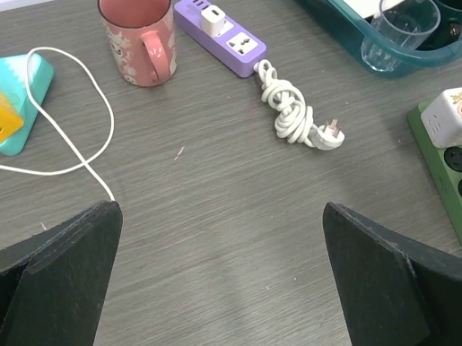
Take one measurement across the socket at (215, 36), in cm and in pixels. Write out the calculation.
Actual size: about 5.7 cm
Endpoints: (206, 48), (231, 18)
Size in pixels = sqrt((231 - 206)^2 + (48 - 18)^2) = 39 px
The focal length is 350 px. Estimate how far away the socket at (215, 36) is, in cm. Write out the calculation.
Depth = focal length * actual size / size in pixels = 350 * 5.7 / 39 = 51.2 cm
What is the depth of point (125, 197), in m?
0.437
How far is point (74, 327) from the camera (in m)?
0.106
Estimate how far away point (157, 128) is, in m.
0.479
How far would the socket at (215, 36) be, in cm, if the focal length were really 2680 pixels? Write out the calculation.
Depth = focal length * actual size / size in pixels = 2680 * 5.7 / 39 = 391.7 cm
